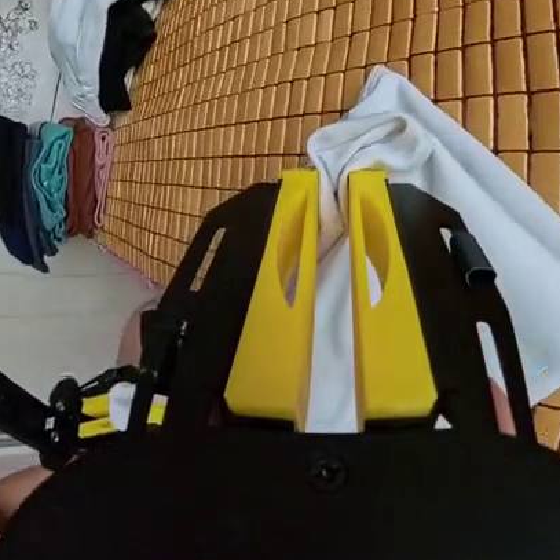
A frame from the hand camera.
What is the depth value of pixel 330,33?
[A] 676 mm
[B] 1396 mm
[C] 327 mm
[C] 327 mm

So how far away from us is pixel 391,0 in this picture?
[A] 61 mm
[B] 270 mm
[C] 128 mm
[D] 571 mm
[B] 270 mm

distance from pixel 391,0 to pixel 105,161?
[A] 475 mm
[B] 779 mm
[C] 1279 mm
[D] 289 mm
[B] 779 mm

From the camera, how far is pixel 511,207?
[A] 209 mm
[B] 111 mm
[A] 209 mm

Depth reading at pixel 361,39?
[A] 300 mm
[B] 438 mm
[A] 300 mm

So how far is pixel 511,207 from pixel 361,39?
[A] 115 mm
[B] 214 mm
[B] 214 mm

